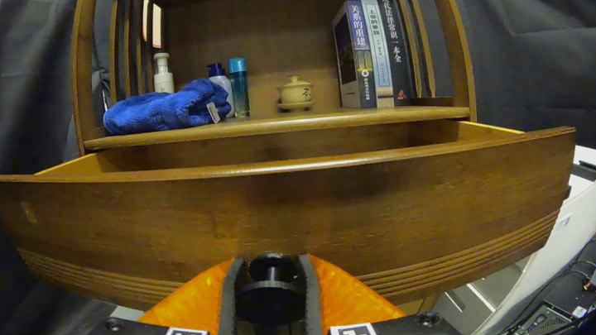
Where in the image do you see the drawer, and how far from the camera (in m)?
(281, 217), 0.152 m

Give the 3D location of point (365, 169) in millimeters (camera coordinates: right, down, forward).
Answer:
(39, 2, 152)

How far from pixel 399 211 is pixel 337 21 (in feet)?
1.78

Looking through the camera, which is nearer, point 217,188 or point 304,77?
point 217,188

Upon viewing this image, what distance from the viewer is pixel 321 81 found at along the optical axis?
0.65 metres

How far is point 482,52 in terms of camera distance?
1021mm

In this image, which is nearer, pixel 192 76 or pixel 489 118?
pixel 192 76

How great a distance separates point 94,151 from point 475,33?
5.217ft

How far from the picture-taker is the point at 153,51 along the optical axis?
1.649 ft

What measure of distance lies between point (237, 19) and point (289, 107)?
31.1 centimetres

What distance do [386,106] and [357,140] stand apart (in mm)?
171

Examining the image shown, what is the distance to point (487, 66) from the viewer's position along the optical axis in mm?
1035

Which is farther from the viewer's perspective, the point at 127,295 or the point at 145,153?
the point at 145,153

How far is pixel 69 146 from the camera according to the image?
0.77 m

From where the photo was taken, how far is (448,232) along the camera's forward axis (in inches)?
6.59

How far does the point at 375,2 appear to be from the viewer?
420mm

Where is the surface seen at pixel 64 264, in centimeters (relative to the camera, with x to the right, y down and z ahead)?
(-19.0, 10.0, 14.9)

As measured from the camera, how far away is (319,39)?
0.61 m
